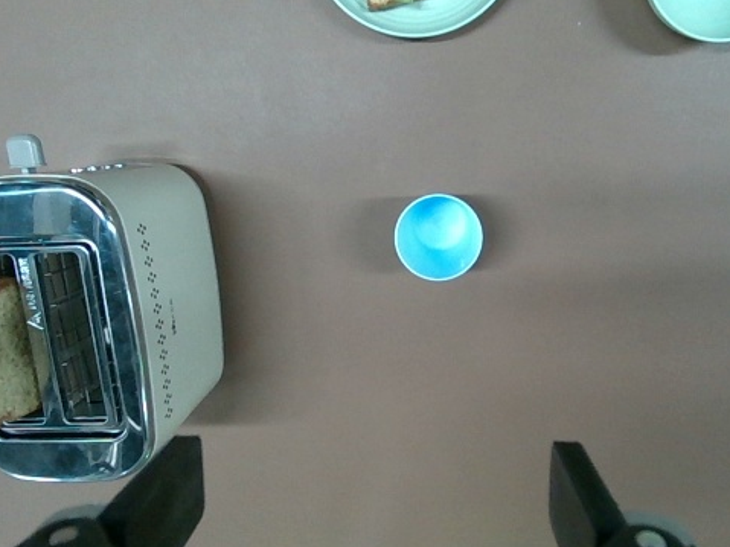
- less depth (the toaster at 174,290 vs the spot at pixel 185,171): the toaster at 174,290
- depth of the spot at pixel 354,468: 67.4 cm
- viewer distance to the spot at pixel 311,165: 59.9 cm
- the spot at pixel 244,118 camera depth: 59.7 cm
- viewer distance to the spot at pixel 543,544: 66.4 cm
